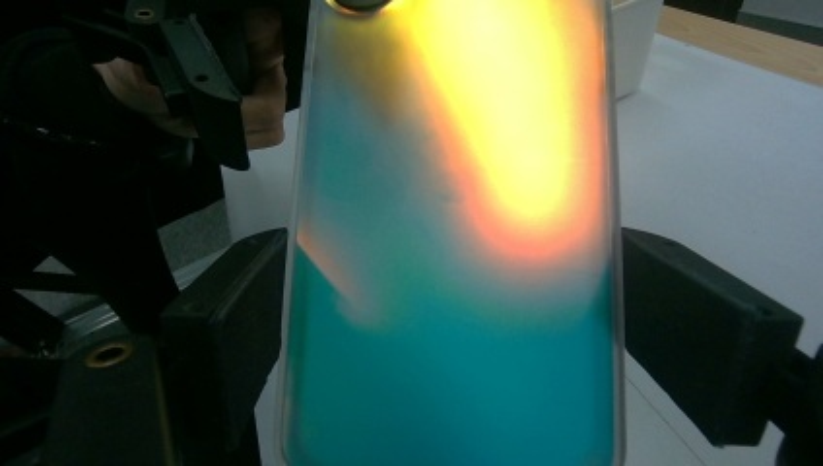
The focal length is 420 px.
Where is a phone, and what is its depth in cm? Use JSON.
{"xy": [453, 358], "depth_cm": 7.8}
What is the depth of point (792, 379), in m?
0.06
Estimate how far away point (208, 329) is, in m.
0.06
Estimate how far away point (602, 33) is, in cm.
9.0
